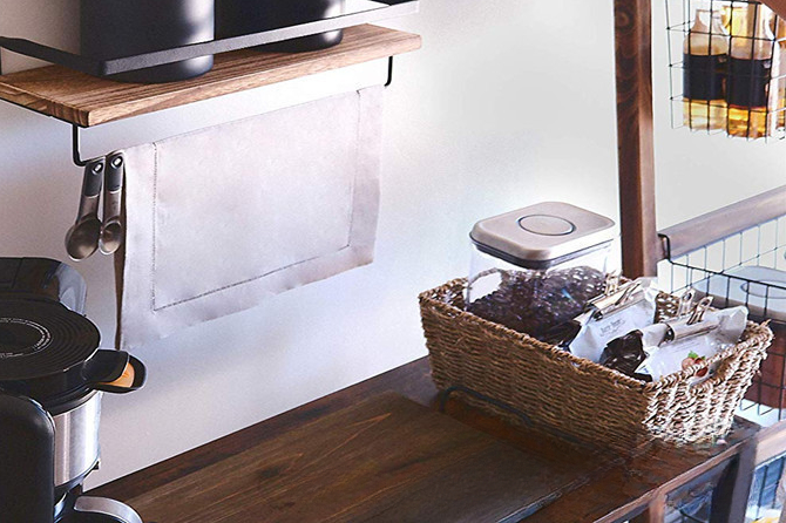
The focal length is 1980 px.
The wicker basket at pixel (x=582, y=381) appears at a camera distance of 7 ft.
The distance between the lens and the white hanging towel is 7 ft.
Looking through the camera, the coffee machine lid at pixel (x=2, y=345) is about 5 ft away.
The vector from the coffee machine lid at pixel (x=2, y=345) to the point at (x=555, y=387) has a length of 2 ft.
